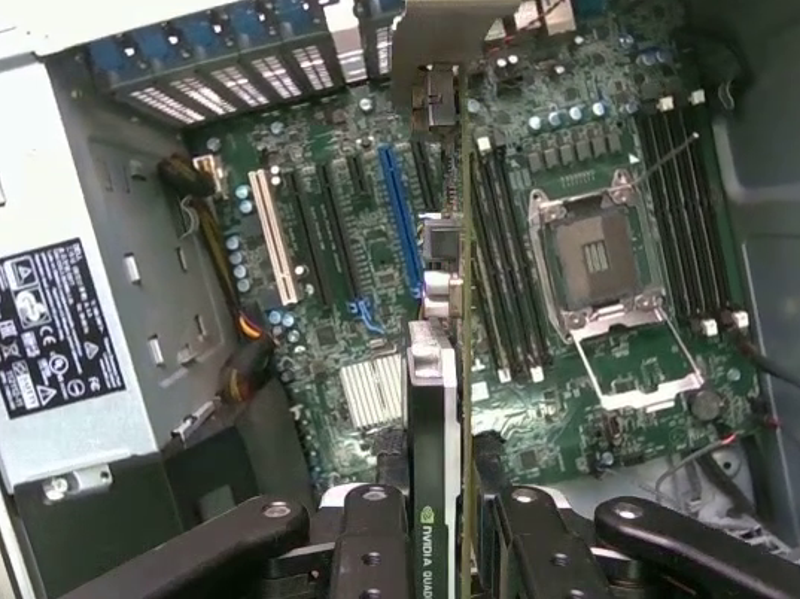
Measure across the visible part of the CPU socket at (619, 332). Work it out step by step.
Actual size: about 13.7 cm
Edges: (574, 195), (645, 409)
Size in pixels = sqrt((645 - 574)^2 + (409 - 195)^2) = 225 px
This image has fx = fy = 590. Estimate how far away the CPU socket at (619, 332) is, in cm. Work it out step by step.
Distance from the camera = focal length * actual size / size in pixels = 590 * 13.7 / 225 = 35.9 cm
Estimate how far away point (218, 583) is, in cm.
8.6
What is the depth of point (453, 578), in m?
0.131
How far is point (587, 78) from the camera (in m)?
0.372
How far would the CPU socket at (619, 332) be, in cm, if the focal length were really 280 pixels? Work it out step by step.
Distance from the camera = focal length * actual size / size in pixels = 280 * 13.7 / 225 = 17.0 cm
